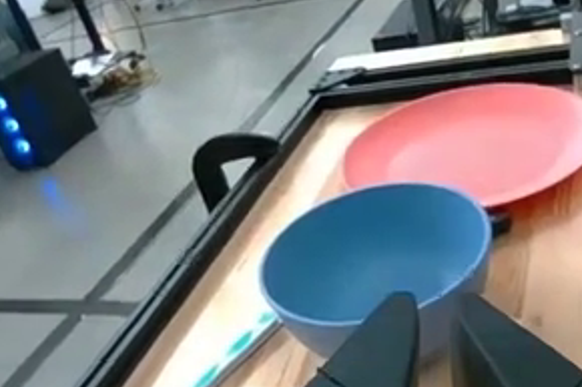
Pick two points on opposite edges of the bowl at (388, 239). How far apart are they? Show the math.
Real size: about 14.7 cm
Edge pixels: (261, 267), (486, 272)
Size in the image = sqrt((486 - 261)^2 + (272 - 267)^2) = 225 px
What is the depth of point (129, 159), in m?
3.222
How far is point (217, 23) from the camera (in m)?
5.153
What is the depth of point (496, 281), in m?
0.471
